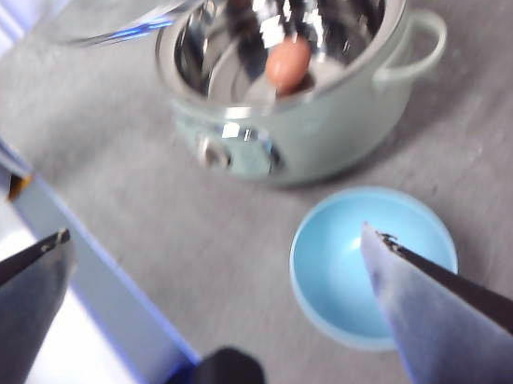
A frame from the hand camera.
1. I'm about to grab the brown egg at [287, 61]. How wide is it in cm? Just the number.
5.5
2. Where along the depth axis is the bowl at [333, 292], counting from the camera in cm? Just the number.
35.9
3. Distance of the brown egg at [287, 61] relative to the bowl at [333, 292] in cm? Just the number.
22.2
